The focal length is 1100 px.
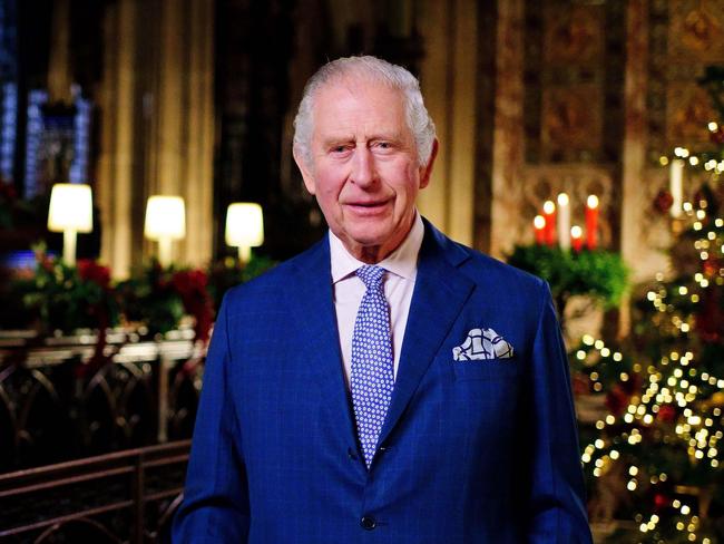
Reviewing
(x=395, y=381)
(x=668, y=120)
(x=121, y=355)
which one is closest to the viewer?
(x=395, y=381)

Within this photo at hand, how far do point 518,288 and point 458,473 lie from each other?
334mm

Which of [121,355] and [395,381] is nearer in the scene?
[395,381]

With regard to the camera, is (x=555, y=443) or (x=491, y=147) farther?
(x=491, y=147)

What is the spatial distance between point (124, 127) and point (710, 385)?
779cm

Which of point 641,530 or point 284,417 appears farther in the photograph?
point 641,530

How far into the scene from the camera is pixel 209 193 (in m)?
11.5

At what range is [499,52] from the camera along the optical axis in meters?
10.0

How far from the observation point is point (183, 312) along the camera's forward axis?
521 cm

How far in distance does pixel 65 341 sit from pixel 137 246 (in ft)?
20.0

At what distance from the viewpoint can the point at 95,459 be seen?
4043 mm

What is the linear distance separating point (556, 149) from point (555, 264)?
15.9 feet

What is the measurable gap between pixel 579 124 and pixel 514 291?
8358 millimetres

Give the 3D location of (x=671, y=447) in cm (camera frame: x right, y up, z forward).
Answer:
(123, -70, 434)

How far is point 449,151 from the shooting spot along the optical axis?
10250 mm

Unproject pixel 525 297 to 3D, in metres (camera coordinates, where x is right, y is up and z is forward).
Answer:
(0.27, -0.04, 1.82)

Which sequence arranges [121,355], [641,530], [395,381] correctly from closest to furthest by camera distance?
[395,381] < [641,530] < [121,355]

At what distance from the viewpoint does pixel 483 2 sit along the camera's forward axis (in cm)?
1016

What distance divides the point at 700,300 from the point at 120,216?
24.4 feet

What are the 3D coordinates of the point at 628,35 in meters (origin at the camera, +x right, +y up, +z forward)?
(2.34, 2.08, 9.62)

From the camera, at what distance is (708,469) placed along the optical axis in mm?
3893

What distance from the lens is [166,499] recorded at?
5062 mm

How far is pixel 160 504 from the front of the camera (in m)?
5.02
